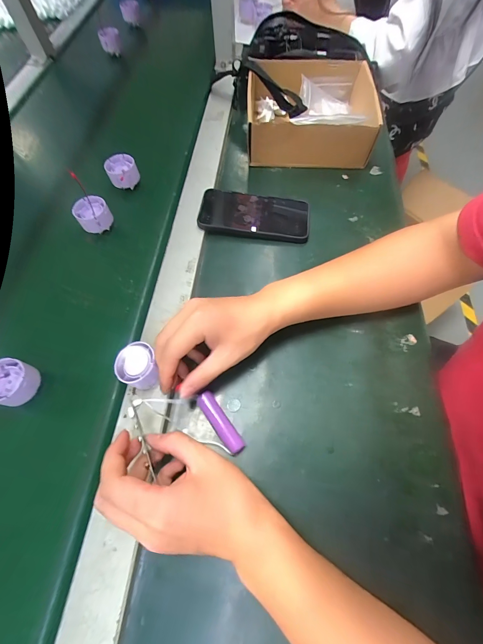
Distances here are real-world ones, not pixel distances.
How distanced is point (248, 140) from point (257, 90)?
15.4 cm

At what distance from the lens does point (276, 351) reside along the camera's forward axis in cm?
34.1

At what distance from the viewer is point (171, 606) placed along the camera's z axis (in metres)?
0.240

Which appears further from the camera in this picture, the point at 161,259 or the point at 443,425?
the point at 161,259

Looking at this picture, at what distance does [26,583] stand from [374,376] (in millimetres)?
843

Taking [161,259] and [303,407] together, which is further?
[161,259]

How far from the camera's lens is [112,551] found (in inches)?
10.03

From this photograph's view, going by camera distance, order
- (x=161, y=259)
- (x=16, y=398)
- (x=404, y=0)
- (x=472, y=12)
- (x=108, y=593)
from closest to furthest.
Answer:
(x=108, y=593)
(x=16, y=398)
(x=161, y=259)
(x=404, y=0)
(x=472, y=12)

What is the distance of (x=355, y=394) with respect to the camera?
1.057 ft

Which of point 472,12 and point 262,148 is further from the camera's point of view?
point 472,12

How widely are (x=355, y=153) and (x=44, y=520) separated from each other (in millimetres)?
1052

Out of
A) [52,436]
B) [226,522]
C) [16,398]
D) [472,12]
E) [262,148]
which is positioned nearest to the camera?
[226,522]

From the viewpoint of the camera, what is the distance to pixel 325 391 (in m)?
0.325

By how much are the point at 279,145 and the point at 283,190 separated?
2.75 inches

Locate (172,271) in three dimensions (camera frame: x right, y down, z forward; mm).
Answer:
(-95, -70, 394)

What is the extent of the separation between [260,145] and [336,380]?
383 mm

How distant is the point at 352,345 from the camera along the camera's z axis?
34.7cm

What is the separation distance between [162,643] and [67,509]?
70.0 centimetres

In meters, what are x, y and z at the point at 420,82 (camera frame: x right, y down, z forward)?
(0.456, -0.611, 0.729)

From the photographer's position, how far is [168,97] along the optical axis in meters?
0.771

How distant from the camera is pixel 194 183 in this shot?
45.7 centimetres

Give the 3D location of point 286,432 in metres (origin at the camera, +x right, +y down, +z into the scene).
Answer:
(0.048, 0.117, 0.304)

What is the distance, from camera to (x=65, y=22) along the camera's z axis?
70.7 cm
